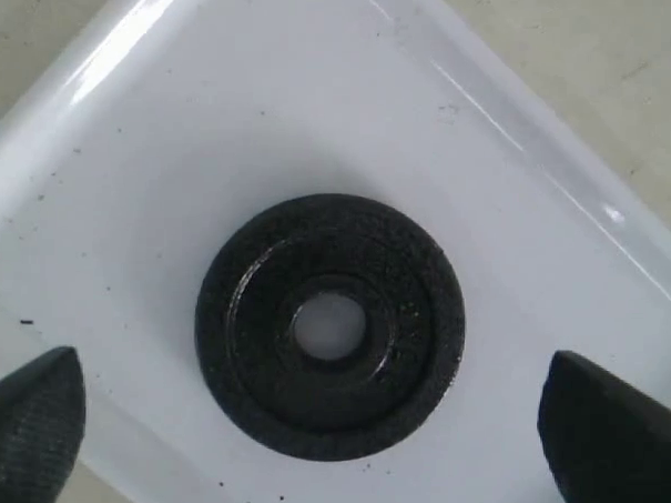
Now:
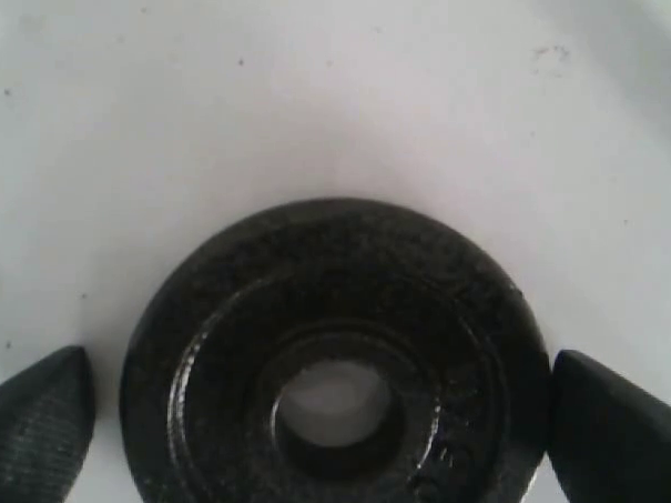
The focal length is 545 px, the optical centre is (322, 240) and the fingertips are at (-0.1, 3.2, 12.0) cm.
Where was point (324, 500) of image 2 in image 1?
[323, 383]
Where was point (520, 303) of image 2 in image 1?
[441, 256]
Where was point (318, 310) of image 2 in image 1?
[319, 260]
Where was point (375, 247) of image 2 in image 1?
[353, 219]
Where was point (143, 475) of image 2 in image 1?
[209, 366]
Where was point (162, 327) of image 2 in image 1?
[224, 270]
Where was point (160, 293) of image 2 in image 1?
[223, 249]
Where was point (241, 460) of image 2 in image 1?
[269, 359]
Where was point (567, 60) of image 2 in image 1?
[456, 114]
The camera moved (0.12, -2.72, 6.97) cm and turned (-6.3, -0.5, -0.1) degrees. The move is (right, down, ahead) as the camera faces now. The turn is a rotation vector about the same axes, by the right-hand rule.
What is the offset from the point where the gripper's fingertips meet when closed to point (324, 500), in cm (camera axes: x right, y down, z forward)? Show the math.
In image 1: (323, 383)
Lens distortion: small
With the camera's turn undone = (323, 383) rotated by (6.3, 0.5, 0.1) degrees = (327, 321)
Parallax in y = 321 − 500 = -179 px
Pixels from centre = 321 − 240 = 81 px
Depth = (focal length × move down − pixels from centre × move ahead) ÷ parallax = (545 × (-2.72) − 81 × 6.97) ÷ (-179) = (-1482.4 − 564.57) ÷ (-179) = -2046.97 ÷ (-179) = 11.4 cm
Right of the camera = (x − centre x) × depth ÷ focal length = (324 − 322) × 11.4 ÷ 545 = 0.0 cm
Down from the camera = (y − centre y) × depth ÷ focal length = (500 − 240) × 11.4 ÷ 545 = 5.4 cm
Offset = (right, down, depth) − fingertips = (0.0, 5.4, 11.4) − (-0.1, 3.2, 12.0) = (0.1, 2.2, -0.6) cm
If I closed now, would that point be between the fingertips? no
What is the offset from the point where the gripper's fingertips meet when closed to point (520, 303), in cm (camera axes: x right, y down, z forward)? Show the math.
In image 1: (441, 256)
Lens distortion: small
With the camera's turn undone = (441, 256) rotated by (6.3, 0.5, 0.1) degrees = (446, 196)
Parallax in y = 196 − 303 = -107 px
Pixels from centre = 196 − 240 = -44 px
Depth = (focal length × move down − pixels from centre × move ahead) ÷ parallax = (545 × (-2.72) − (-44) × 6.97) ÷ (-107) = (-1482.4 − (-306.68)) ÷ (-107) = -1175.72 ÷ (-107) = 11.0 cm
Right of the camera = (x − centre x) × depth ÷ focal length = (520 − 322) × 11.0 ÷ 545 = 4.0 cm
Down from the camera = (y − centre y) × depth ÷ focal length = (303 − 240) × 11.0 ÷ 545 = 1.3 cm
Offset = (right, down, depth) − fingertips = (4.0, 1.3, 11.0) − (-0.1, 3.2, 12.0) = (4.1, -1.9, -1.0) cm
If I closed now, would that point be between the fingertips? no
